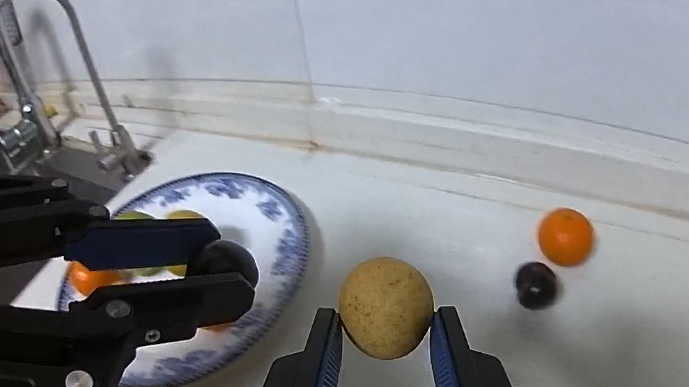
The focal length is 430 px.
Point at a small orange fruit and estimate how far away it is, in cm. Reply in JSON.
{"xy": [566, 236], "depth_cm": 26.9}
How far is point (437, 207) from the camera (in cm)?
34.0
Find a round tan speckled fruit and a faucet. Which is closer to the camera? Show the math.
Round tan speckled fruit: at (384, 302), depth ≈ 11.2 cm
Faucet: at (125, 154), depth ≈ 43.0 cm
Comparison: 11.2 < 43.0
Closer to the camera: round tan speckled fruit
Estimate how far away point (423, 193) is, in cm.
35.5
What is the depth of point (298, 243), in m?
0.30
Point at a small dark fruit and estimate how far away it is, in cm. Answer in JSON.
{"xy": [536, 283], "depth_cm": 24.7}
